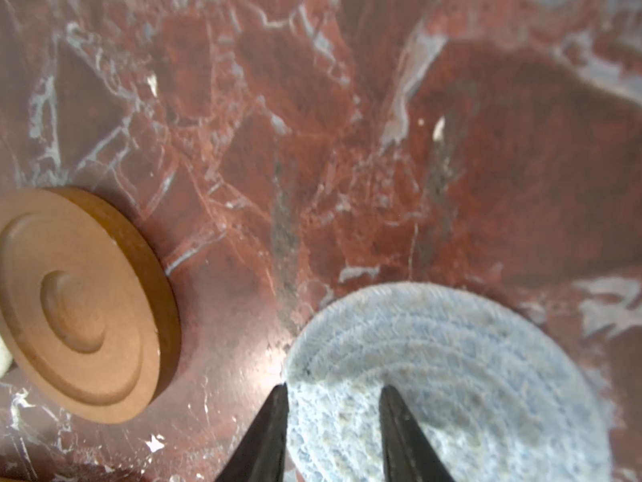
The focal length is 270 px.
What's the distance from my viewpoint to the spot at pixel column 431, row 110? No need to be exact.
It's 78 millimeters away.
Determine whether the grey-blue coaster at pixel column 475, row 354 is positioned at a distance of less than 35 millimeters from the camera. (yes/no)
no
Compute the depth of the spot at pixel column 340, row 184 in camera coordinates. No need to be exact.
About 90 millimeters.
